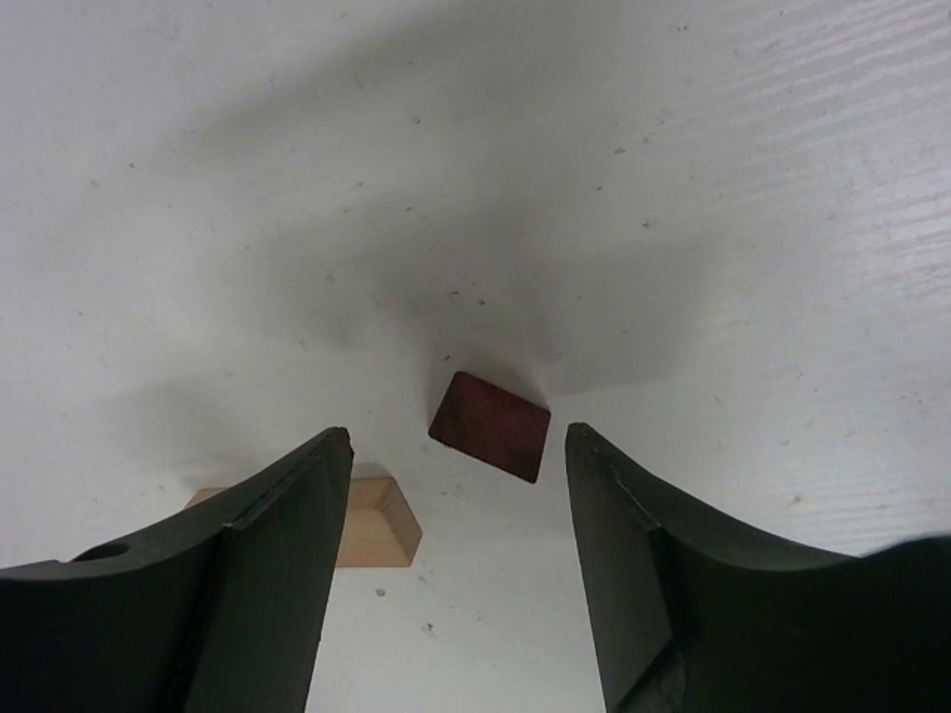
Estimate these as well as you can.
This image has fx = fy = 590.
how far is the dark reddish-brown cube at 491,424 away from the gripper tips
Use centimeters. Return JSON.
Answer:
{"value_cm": 1.1}
